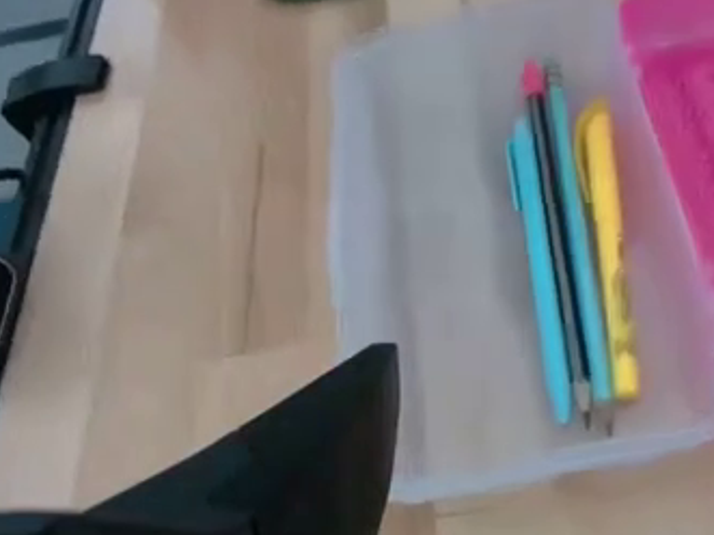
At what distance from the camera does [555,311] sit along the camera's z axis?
260 mm

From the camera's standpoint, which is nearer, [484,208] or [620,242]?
[620,242]

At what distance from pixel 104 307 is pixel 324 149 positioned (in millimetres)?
123

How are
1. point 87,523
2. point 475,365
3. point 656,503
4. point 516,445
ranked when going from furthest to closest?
point 475,365, point 516,445, point 656,503, point 87,523

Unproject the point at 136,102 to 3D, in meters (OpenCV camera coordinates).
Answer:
(-0.118, -0.091, 0.413)

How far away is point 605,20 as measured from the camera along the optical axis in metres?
0.30

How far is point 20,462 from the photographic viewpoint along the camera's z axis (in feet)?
1.02

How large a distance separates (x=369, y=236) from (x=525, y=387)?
0.325 ft

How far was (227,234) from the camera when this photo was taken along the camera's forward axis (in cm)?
34.2

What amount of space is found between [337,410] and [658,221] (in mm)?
218

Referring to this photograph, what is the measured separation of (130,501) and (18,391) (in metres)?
0.29

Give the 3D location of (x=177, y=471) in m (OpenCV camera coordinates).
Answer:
(-0.016, 0.019, 0.070)

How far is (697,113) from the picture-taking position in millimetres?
293

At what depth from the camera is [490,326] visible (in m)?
0.28

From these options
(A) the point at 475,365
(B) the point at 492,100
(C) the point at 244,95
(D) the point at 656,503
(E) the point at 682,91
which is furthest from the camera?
(C) the point at 244,95

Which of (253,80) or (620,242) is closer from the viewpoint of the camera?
(620,242)

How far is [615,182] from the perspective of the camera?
27.7cm

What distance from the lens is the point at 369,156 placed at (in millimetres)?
340

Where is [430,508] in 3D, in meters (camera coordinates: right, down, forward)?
(0.027, 0.084, 0.248)

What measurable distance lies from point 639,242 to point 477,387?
0.09 meters

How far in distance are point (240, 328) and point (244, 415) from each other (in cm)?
3.9

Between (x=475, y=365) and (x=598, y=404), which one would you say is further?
(x=475, y=365)

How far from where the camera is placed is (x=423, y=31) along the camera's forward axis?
0.35 metres
